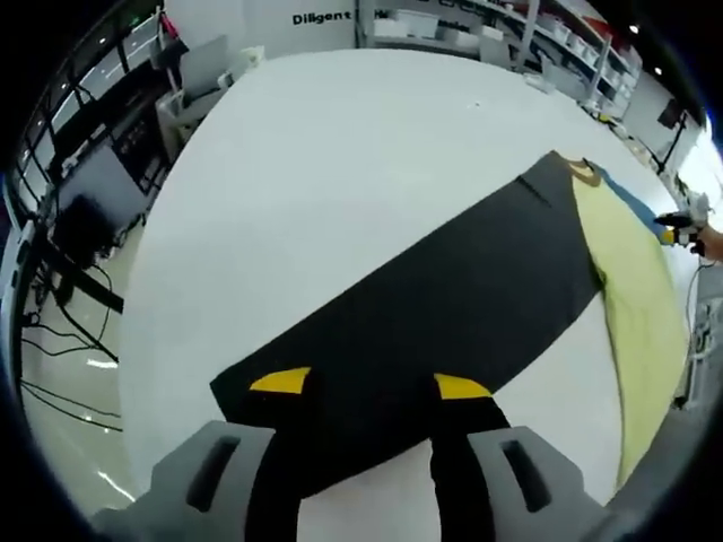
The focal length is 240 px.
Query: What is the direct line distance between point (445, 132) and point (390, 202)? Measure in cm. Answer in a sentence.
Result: The distance separating point (445, 132) and point (390, 202) is roughly 15.4 centimetres.
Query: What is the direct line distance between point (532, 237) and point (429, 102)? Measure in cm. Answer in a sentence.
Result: The distance separating point (532, 237) and point (429, 102) is roughly 27.4 centimetres.
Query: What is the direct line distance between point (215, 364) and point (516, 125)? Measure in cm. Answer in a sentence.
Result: The distance separating point (215, 364) and point (516, 125) is roughly 49.6 centimetres.
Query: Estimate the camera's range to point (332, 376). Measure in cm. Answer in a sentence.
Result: The camera sees point (332, 376) at a depth of 12.1 centimetres.
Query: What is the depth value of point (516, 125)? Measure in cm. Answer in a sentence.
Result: Seen from the camera, point (516, 125) lies at a depth of 29.2 centimetres.
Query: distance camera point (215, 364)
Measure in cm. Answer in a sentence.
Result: The distance between the lens and point (215, 364) is 12.6 centimetres.
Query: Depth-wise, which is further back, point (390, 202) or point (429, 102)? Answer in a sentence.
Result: Comparing how far point (390, 202) and point (429, 102) are from the camera, the farther is point (429, 102).
